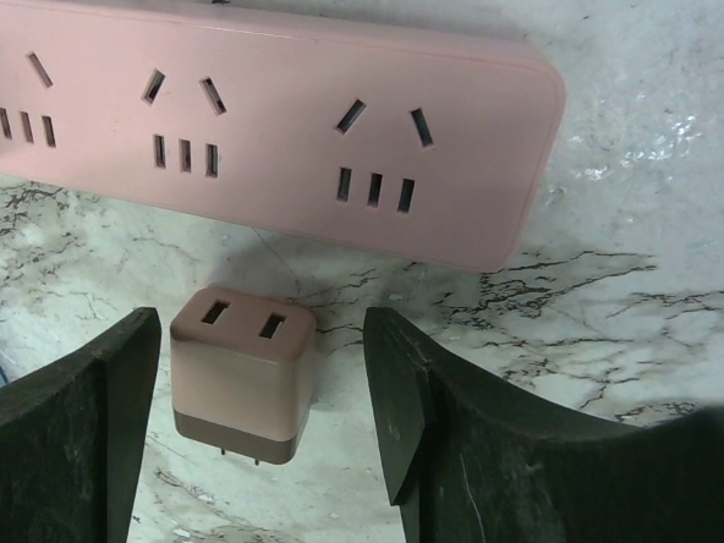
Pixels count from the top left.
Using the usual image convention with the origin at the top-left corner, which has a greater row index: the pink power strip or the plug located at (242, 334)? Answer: the plug
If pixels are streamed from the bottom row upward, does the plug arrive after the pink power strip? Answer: no
